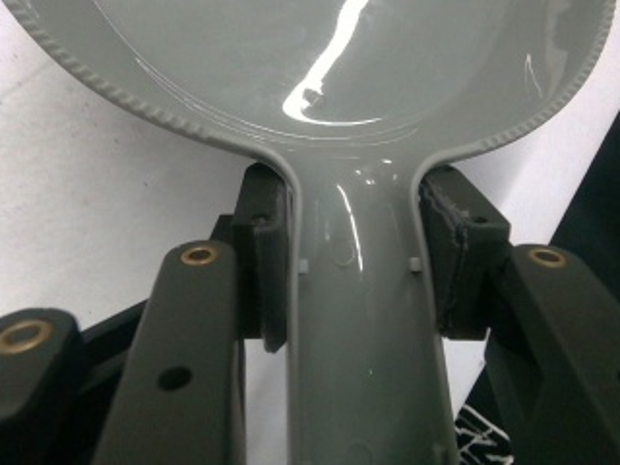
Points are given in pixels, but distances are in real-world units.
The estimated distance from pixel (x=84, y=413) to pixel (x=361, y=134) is 9.3 cm.
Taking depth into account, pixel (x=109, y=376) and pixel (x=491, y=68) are 13.3 cm apart.
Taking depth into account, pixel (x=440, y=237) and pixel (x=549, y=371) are 3.5 cm apart.
